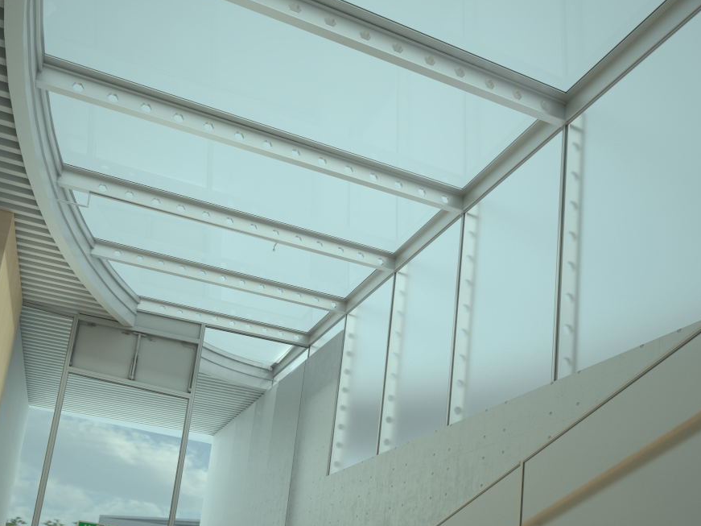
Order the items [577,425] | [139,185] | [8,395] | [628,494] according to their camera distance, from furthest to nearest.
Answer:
[8,395]
[139,185]
[577,425]
[628,494]

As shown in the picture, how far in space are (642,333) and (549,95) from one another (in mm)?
2776

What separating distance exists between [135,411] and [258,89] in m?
5.95

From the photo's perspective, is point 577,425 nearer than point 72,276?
Yes

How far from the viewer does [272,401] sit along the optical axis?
11.9 meters

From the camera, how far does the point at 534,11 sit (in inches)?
245

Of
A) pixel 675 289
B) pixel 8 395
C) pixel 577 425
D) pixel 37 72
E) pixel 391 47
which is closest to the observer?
pixel 577 425

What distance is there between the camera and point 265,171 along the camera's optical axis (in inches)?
328

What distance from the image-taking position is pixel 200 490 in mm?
10722

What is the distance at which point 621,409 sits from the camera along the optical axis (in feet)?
9.12

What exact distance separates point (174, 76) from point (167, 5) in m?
0.80

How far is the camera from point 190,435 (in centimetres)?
1106

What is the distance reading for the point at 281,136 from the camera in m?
7.74

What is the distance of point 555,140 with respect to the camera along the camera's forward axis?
23.2 feet

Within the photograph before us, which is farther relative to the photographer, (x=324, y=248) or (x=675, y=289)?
(x=324, y=248)

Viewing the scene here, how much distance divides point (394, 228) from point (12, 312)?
5.46m

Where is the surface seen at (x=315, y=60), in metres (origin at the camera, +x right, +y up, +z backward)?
(-0.31, 1.68, -6.81)

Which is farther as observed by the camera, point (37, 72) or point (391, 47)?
point (37, 72)

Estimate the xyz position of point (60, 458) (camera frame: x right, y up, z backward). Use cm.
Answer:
(-446, -288, -1010)

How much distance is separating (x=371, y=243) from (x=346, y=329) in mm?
1902

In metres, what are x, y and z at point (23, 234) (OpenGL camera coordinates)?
(-4.06, 0.32, -8.99)

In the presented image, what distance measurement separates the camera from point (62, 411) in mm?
10433

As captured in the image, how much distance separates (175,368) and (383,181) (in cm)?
538
